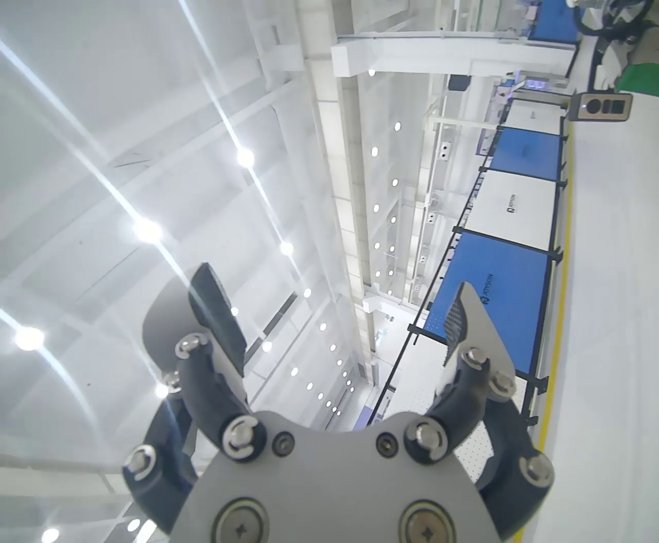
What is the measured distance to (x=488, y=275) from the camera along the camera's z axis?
2531mm

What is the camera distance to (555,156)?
3.310m

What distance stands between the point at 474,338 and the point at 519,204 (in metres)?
3.717

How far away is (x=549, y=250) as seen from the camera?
8.410 feet

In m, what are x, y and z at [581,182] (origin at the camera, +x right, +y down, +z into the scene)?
(2.692, -0.981, 2.513)

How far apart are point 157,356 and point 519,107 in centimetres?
595.2

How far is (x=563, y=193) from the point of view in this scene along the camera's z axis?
2888 mm

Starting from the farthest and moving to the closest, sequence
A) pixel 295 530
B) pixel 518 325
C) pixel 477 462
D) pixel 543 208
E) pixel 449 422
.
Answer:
pixel 543 208, pixel 518 325, pixel 477 462, pixel 449 422, pixel 295 530

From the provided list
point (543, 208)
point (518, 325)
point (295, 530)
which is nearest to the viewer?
point (295, 530)

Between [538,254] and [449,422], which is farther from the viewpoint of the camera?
[538,254]

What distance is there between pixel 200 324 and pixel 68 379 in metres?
4.860

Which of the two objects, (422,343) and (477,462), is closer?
(477,462)

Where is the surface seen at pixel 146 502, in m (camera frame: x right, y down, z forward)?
(-0.046, 0.056, 0.054)

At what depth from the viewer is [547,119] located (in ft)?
12.494

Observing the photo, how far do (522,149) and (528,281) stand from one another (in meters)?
2.322

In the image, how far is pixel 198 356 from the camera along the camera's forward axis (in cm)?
7.3

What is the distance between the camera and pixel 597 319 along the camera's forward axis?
1.537 meters

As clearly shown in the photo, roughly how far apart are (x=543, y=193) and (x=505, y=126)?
164.2 centimetres

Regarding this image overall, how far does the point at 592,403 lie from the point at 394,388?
131.4 centimetres

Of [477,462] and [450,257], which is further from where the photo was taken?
[450,257]

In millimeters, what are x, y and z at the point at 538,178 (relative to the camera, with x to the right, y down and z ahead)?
(2684, -1246, 3138)

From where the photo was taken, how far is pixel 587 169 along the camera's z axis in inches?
95.65

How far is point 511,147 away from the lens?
355.6 centimetres
